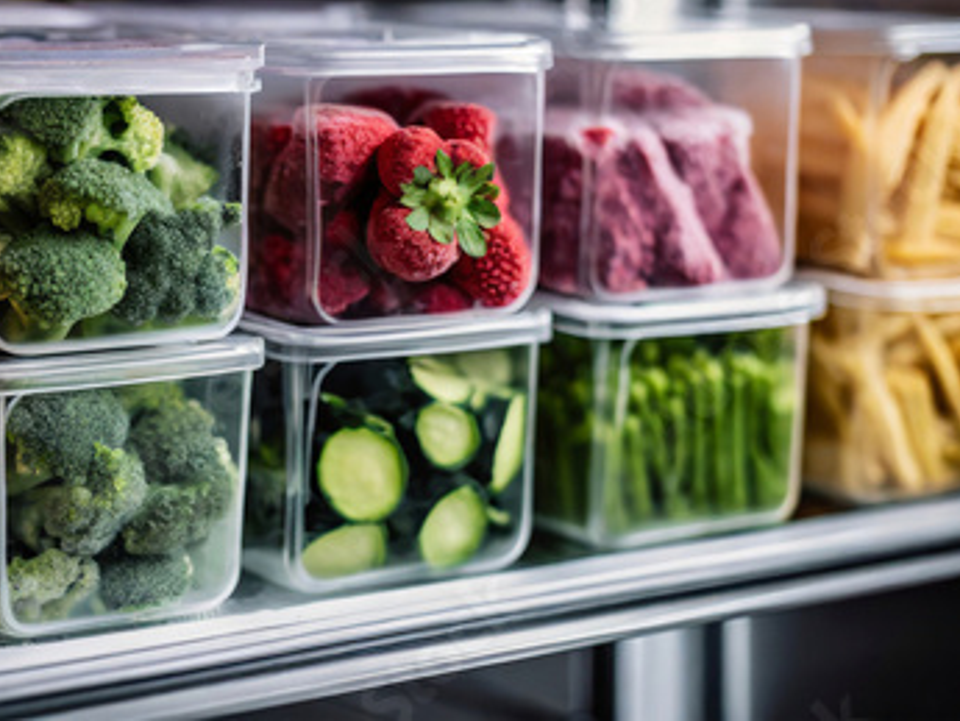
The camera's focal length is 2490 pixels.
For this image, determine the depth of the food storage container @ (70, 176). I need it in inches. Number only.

32.3

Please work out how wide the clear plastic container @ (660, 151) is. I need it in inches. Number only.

5.1

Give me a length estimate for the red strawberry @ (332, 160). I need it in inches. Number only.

2.1

